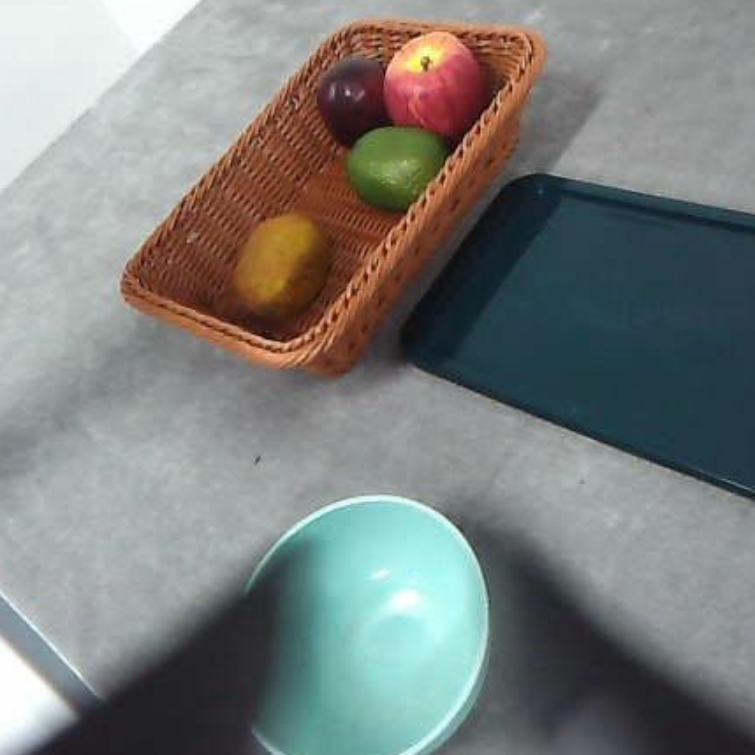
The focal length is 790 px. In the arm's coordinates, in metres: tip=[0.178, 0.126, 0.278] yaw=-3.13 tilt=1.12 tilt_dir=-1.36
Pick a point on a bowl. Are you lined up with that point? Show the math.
Bowl: at (370, 637)
Spot straight below the gripper: below the picture
Gap right in the picture ~ -0.110 m
Gap up in the picture ~ 0.093 m
Picture right, in the arm's axes = (cos(yaw), sin(yaw)) = (cos(-3.13), sin(-3.13)) = (-1.000, -0.012)
Picture up, in the arm's axes = (-sin(yaw), cos(yaw)) = (0.012, -1.000)
Move = gap right * picture right + gap up * picture up = -0.110 * (-1.000, -0.012) + 0.093 * (0.012, -1.000) = (0.111, -0.092) m
New position = tip + move = (0.178, 0.126) + (0.111, -0.092) = (0.289, 0.034) m
Length of the move = sqrt(0.111**2 + (-0.092)**2) = 0.144 m
Lined up (within 0.02 m)? 0.144 >= 0.02, so no
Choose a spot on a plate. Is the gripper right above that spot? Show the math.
Plate: at (680, 335)
Spot straight below the gripper: below the picture
Gap right in the picture ~ 0.068 m
Gap up in the picture ~ 0.234 m
Picture right, in the arm's axes = (cos(yaw), sin(yaw)) = (cos(-3.13), sin(-3.13)) = (-1.000, -0.012)
Picture up, in the arm's axes = (-sin(yaw), cos(yaw)) = (0.012, -1.000)
Move = gap right * picture right + gap up * picture up = 0.068 * (-1.000, -0.012) + 0.234 * (0.012, -1.000) = (-0.065, -0.235) m
New position = tip + move = (0.178, 0.126) + (-0.065, -0.235) = (0.113, -0.109) m
Length of the move = sqrt((-0.065)**2 + (-0.235)**2) = 0.244 m
Lined up (within 0.02 m)? 0.244 >= 0.02, so no
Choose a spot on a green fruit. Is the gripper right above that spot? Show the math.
Green fruit: at (393, 166)
Spot straight below the gripper: below the picture
Gap right in the picture ~ -0.073 m
Gap up in the picture ~ 0.373 m
Picture right, in the arm's axes = (cos(yaw), sin(yaw)) = (cos(-3.13), sin(-3.13)) = (-1.000, -0.012)
Picture up, in the arm's axes = (-sin(yaw), cos(yaw)) = (0.012, -1.000)
Move = gap right * picture right + gap up * picture up = -0.073 * (-1.000, -0.012) + 0.373 * (0.012, -1.000) = (0.077, -0.372) m
New position = tip + move = (0.178, 0.126) + (0.077, -0.372) = (0.255, -0.246) m
Length of the move = sqrt(0.077**2 + (-0.372)**2) = 0.380 m
Lined up (within 0.02 m)? 0.380 >= 0.02, so no
